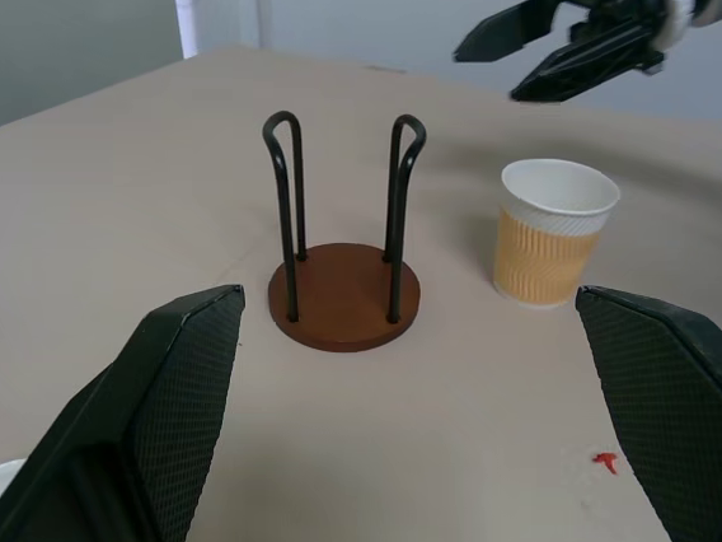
Can you measure the surface at column 134, row 402 to the surface at column 366, row 342? Answer: 25.3 cm.
Can you measure the surface at column 484, row 322 to the surface at column 197, row 264? Answer: 21.5 cm.
Can you measure the surface at column 679, row 396 to the surface at column 479, row 56? Answer: 31.4 cm.
Need depth of the surface at column 366, row 342 from the camera. Answer: 31.1 cm.
What's the camera depth reading for the surface at column 679, row 396? Answer: 7.2 cm.
Is the surface at column 479, row 56 further back in the scene than the surface at column 716, row 423? Answer: Yes.
Is the surface at column 197, row 264 further away from the camera than the surface at column 134, row 402? Answer: Yes.
